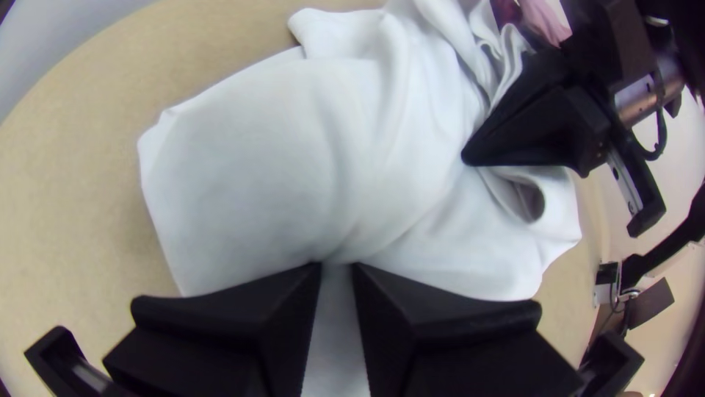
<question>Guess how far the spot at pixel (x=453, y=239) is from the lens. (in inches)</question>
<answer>Around 4.9 in</answer>
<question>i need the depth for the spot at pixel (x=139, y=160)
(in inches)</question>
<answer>Around 3.7 in</answer>
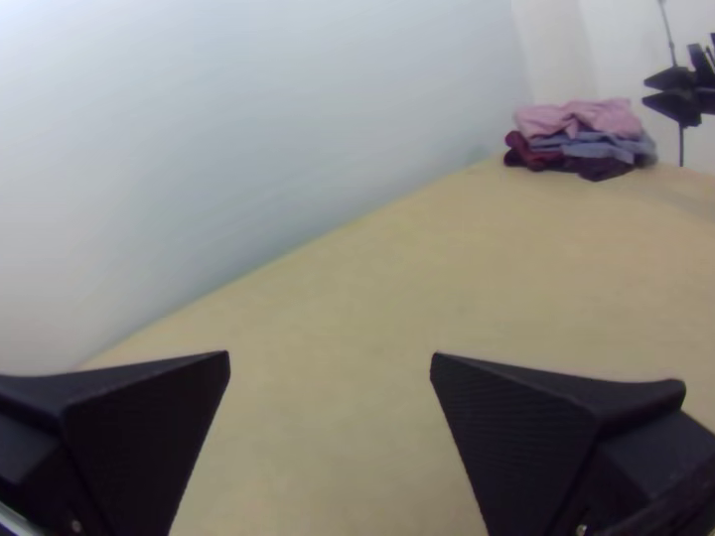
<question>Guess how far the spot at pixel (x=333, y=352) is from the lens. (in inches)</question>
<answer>Around 12.9 in</answer>
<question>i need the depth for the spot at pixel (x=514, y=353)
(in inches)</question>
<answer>Around 10.3 in</answer>
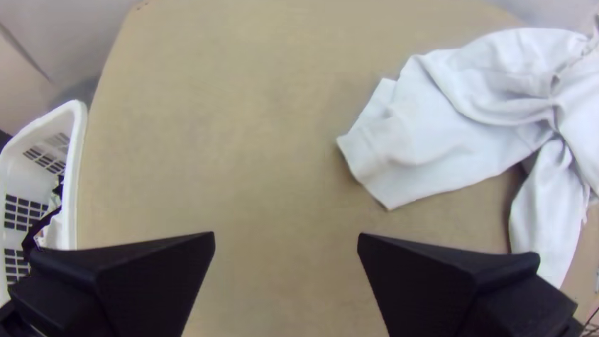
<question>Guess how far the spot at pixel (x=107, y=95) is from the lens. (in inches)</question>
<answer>Around 9.5 in</answer>
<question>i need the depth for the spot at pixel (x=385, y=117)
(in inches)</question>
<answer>Around 8.5 in</answer>
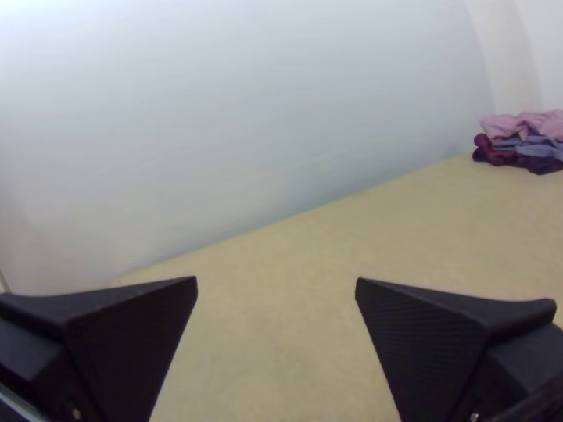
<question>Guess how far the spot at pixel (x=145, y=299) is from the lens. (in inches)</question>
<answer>Around 2.7 in</answer>
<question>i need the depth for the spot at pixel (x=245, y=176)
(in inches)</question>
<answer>Around 23.0 in</answer>
